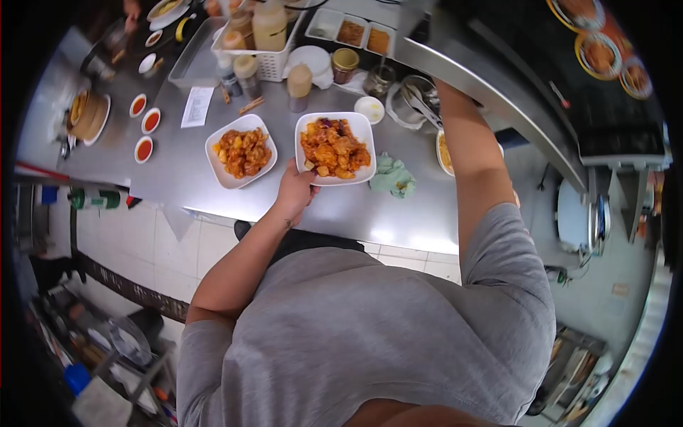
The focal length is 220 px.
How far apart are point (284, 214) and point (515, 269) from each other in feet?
1.027

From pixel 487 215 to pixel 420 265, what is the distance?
4.805ft

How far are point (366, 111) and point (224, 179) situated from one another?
372mm

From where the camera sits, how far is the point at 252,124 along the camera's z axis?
43.1 cm

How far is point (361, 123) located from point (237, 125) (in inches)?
10.97

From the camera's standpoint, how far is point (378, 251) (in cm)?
142.7

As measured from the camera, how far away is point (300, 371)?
14.7cm

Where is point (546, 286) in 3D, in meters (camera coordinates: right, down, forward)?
(0.198, 0.066, 0.136)

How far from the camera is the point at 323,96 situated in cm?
51.6

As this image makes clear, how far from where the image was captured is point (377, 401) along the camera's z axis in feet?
0.379

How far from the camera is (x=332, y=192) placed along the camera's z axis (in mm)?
740

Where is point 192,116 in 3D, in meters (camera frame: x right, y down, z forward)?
(-0.395, -0.268, 0.418)

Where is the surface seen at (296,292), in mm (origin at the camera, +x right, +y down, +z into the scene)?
(-51, 78, 220)

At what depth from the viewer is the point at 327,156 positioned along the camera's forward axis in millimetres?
367

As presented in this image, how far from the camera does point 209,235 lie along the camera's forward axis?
120.7 centimetres

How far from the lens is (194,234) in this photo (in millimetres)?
1176
